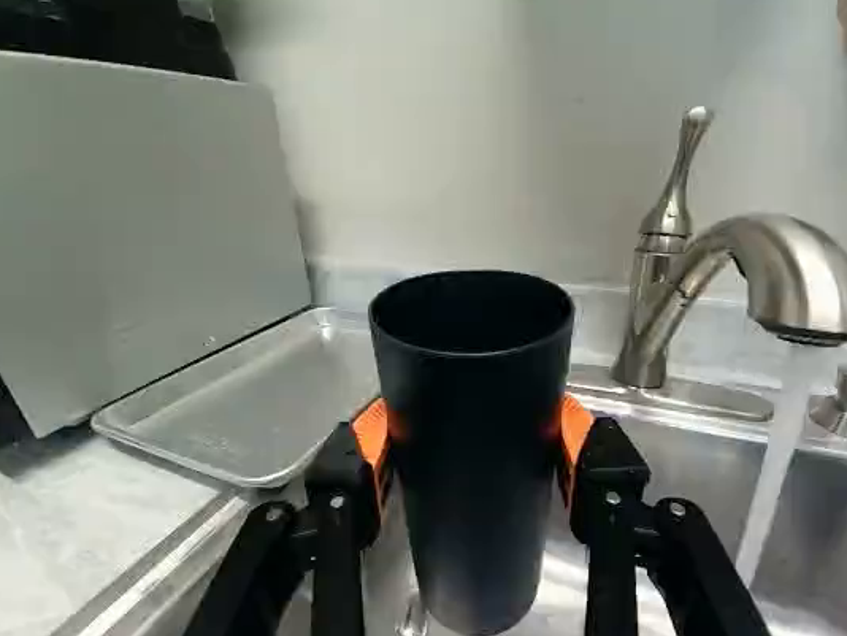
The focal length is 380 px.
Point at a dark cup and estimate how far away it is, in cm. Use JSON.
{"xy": [490, 463], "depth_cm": 13.2}
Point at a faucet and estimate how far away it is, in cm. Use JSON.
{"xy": [811, 294], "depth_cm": 17.2}
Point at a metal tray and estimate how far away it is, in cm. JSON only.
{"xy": [246, 413], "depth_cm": 39.6}
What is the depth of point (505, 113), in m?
0.459
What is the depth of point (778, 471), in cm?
19.8
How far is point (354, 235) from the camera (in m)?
0.594
